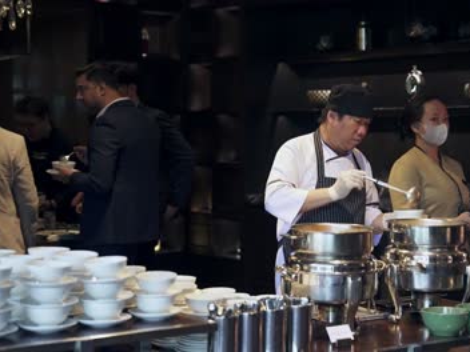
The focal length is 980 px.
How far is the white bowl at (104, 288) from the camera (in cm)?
242.4
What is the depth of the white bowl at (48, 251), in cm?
269.7
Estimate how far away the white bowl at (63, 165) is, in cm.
471.1
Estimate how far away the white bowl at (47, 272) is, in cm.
236.1
